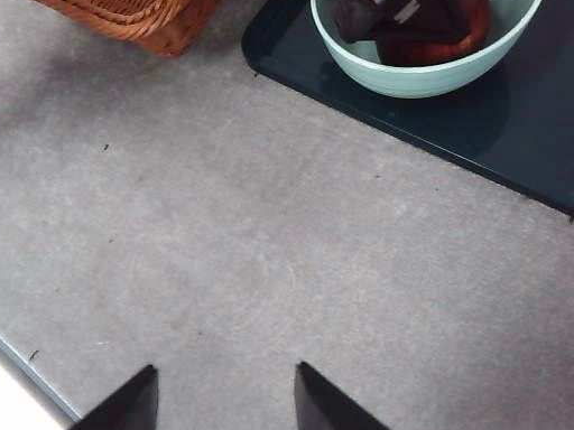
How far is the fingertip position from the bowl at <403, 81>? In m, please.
0.212
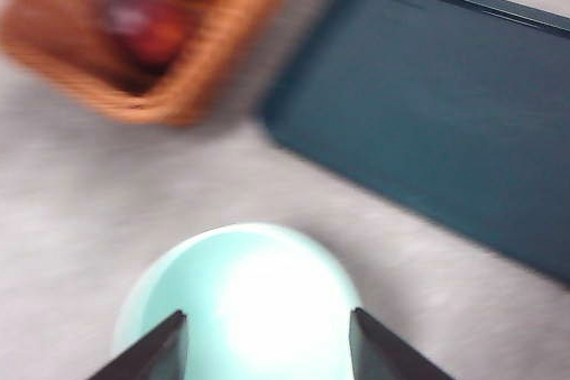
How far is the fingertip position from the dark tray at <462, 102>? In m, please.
0.251
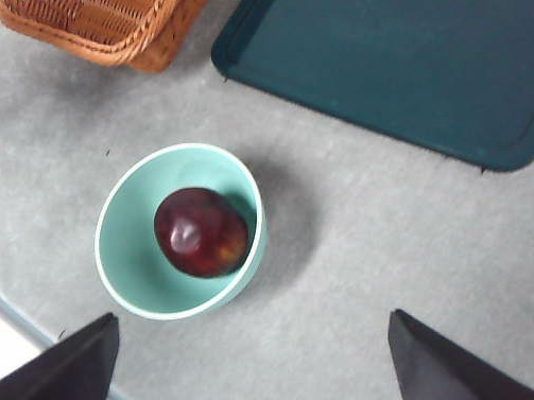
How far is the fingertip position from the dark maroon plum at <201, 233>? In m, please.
0.182
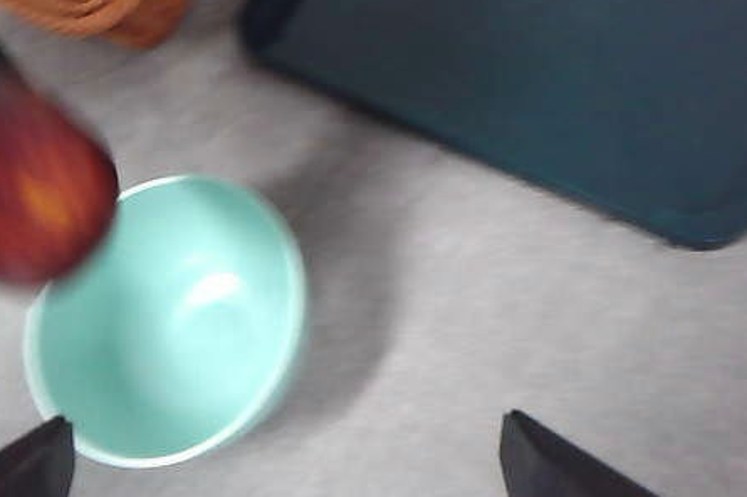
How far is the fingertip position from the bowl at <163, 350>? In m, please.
0.237
